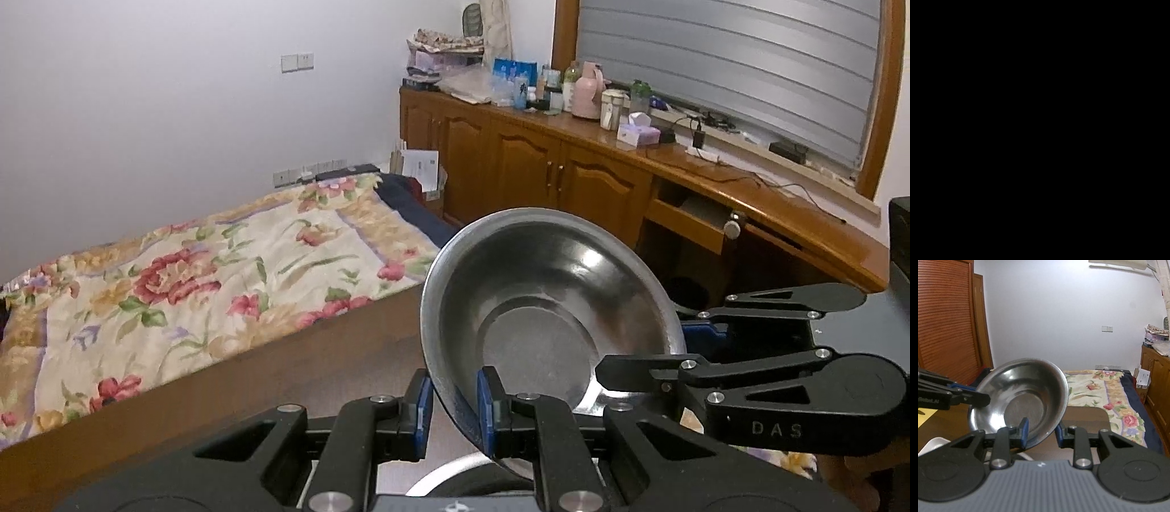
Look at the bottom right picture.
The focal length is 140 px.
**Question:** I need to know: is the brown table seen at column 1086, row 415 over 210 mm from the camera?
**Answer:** Yes

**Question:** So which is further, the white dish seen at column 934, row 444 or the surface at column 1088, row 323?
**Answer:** The surface at column 1088, row 323

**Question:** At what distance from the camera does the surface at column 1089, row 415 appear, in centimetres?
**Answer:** 40.1 cm

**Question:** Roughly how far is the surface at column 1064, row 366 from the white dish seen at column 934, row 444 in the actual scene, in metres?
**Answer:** 2.015 m

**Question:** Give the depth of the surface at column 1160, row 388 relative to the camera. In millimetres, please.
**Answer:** 1217 mm

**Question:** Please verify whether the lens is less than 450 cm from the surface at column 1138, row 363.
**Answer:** Yes

